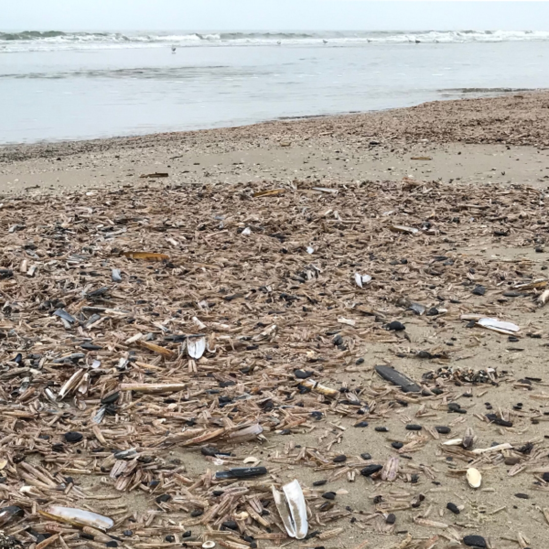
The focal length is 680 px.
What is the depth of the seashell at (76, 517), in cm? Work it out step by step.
Edges: (38, 511), (113, 525)
True size ~ 28.5 cm
Apparent size = sqrt((113 - 38)**2 + (525 - 511)**2) = 76 px
Distance = focal length * true size / apparent size = 680 * 28.5 / 76 = 255.0 cm
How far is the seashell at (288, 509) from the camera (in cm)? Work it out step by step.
Edges: (285, 484), (300, 539)
True size ~ 22.0 cm
Apparent size = sqrt((300 - 285)**2 + (539 - 484)**2) = 57 px
Distance = focal length * true size / apparent size = 680 * 22.0 / 57 = 262.5 cm
